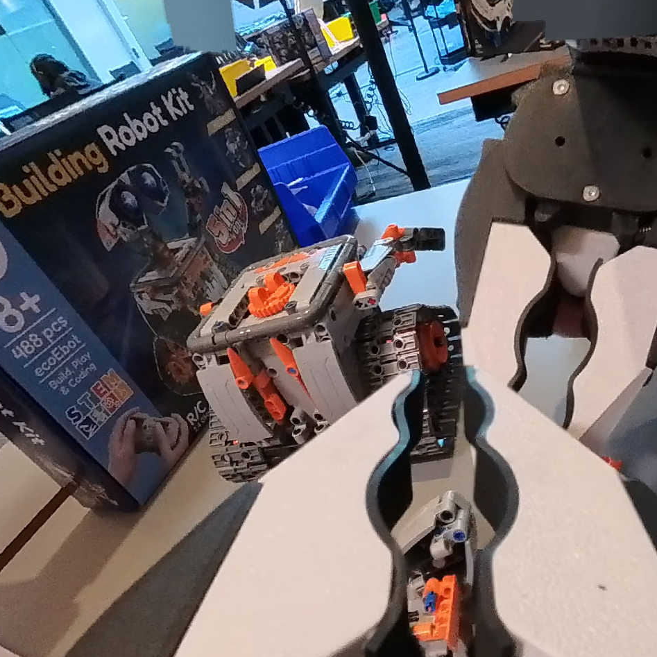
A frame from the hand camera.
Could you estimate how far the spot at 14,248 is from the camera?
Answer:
15.5 inches
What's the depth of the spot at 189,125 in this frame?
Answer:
20.9 inches
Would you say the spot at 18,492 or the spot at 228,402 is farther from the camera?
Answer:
the spot at 18,492
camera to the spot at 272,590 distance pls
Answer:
2.9 inches
